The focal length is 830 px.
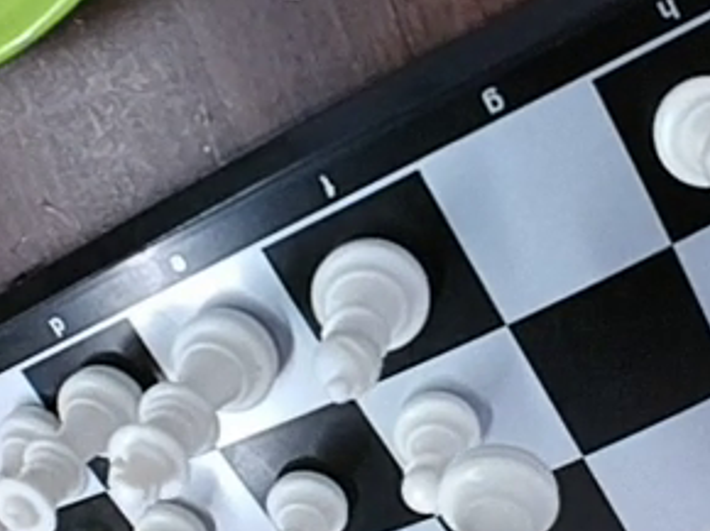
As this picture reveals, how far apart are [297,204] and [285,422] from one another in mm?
44

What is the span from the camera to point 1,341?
0.164 m

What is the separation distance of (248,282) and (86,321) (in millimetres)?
36

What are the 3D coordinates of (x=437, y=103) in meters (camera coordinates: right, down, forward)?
(0.013, -0.026, 0.131)

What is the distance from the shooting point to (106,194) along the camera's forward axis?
16.6cm

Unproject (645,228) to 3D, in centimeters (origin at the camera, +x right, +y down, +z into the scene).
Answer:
(4.8, -0.5, 13.3)

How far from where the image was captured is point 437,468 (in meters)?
0.150

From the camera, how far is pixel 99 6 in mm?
152

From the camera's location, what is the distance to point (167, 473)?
11.7cm

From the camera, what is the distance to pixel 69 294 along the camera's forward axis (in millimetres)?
157

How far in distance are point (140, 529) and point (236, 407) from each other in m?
0.045

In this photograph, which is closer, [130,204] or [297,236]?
[297,236]

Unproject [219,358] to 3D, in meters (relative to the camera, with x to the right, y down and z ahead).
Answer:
(-0.023, 0.016, 0.142)

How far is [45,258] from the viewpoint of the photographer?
0.573 ft

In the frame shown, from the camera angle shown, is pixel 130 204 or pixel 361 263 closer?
pixel 361 263

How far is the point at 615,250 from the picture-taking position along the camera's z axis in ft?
0.442

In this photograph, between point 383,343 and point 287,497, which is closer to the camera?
point 383,343

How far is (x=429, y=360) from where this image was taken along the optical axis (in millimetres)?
148

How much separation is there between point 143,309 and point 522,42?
0.084m

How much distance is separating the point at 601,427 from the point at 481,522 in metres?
0.057

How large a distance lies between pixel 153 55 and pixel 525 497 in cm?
10.6
